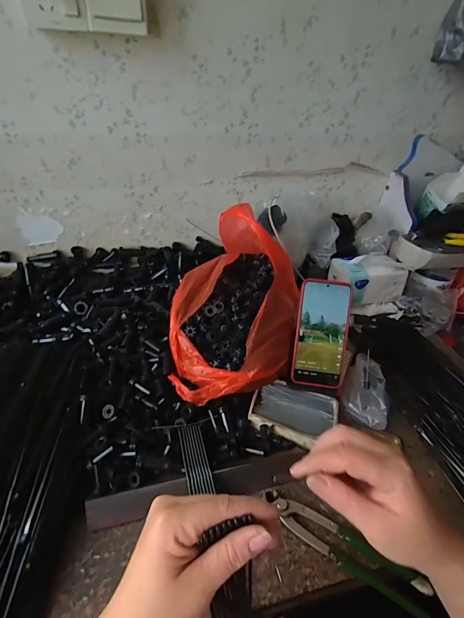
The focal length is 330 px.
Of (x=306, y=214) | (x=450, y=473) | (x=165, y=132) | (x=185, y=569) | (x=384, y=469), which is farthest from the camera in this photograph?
(x=306, y=214)

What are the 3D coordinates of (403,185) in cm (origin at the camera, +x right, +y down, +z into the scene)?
(41.2, -29.7, 78.9)

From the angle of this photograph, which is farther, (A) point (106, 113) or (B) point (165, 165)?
(B) point (165, 165)

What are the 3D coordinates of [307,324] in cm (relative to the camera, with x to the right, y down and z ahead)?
(11.8, 2.4, 51.0)

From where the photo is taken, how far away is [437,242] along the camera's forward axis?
752 millimetres

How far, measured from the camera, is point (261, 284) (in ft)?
1.898

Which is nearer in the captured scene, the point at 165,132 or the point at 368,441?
the point at 368,441

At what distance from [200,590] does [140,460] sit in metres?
0.254

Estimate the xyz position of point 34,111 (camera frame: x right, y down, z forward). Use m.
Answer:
(-0.339, -0.339, 0.564)

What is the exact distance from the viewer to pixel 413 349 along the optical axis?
633 millimetres

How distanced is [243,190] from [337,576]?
696 mm

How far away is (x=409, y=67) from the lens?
0.679m

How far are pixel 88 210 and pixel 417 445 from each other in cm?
74.4

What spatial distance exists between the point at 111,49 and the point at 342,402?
0.694 meters

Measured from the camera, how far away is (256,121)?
0.670 m

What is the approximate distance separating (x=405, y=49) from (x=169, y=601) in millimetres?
910

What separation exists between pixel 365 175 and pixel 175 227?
1.582 ft

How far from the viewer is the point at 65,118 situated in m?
0.583

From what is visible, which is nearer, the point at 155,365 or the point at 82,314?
the point at 155,365

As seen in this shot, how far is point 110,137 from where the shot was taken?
617 mm

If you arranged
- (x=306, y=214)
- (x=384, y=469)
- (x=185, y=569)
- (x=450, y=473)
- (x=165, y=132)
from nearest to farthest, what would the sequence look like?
1. (x=185, y=569)
2. (x=384, y=469)
3. (x=450, y=473)
4. (x=165, y=132)
5. (x=306, y=214)

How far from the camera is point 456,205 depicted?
0.797 metres

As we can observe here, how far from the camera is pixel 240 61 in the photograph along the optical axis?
598 millimetres
